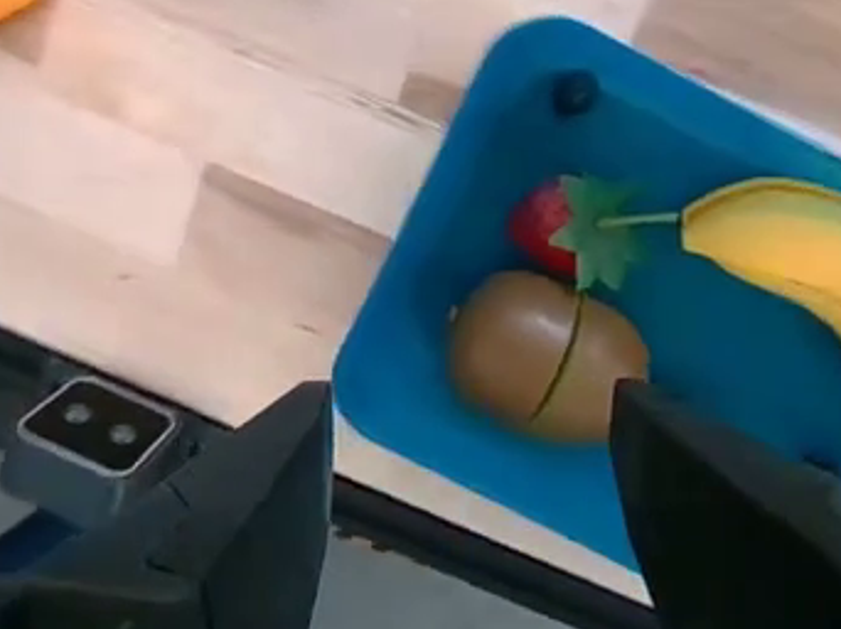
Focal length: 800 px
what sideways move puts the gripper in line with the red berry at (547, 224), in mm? 32 mm to the right, more or less.
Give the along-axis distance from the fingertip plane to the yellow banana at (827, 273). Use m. Around 0.122 m forward.
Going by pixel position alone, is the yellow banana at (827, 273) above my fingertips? Yes.
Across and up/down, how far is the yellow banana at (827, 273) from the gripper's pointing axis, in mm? It's 112 mm to the right and 26 mm down in the gripper's frame.
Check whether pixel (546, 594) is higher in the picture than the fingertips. No.
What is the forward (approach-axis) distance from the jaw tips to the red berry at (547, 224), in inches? Roughly 5.6 in ahead of the tips.
